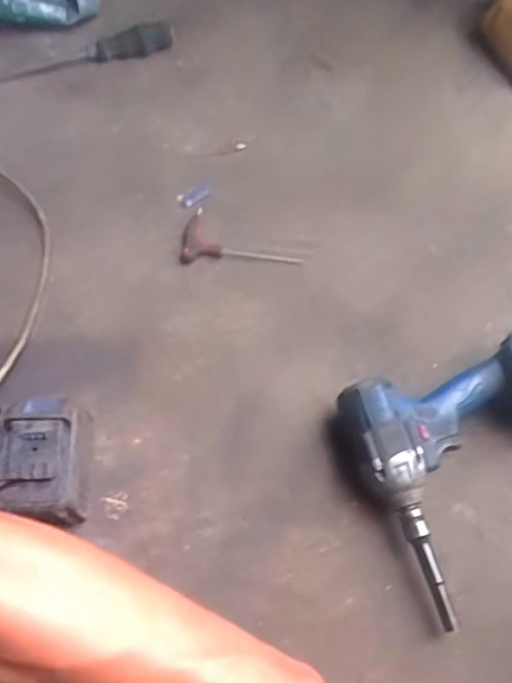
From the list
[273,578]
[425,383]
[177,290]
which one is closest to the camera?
[273,578]

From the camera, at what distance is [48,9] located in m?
0.918

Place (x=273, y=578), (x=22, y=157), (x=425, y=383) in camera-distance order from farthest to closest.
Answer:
(x=22, y=157), (x=425, y=383), (x=273, y=578)

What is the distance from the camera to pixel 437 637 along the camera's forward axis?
48.5 centimetres

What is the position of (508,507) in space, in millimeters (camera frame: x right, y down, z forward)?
(244, 161, 551)

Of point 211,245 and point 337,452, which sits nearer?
point 337,452

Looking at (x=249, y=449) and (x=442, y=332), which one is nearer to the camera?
(x=249, y=449)

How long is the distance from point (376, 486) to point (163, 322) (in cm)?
29.6

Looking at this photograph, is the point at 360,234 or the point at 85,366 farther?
the point at 360,234

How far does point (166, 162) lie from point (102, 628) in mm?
622

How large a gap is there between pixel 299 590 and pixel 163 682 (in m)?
0.296

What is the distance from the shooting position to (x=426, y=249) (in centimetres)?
70.0

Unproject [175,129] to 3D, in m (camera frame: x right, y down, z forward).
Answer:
(-0.101, -0.259, 0.786)

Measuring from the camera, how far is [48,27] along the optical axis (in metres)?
0.884

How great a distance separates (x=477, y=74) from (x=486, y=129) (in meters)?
0.074

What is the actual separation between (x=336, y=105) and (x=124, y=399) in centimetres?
45.7

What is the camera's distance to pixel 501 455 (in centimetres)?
57.6

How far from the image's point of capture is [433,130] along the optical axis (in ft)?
2.500

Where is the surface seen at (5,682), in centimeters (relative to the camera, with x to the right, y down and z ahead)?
(-11.6, 15.7, 24.8)

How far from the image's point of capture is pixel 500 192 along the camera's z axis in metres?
0.729

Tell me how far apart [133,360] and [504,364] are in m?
0.377

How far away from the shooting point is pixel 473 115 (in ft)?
2.558

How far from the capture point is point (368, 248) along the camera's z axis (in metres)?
0.698
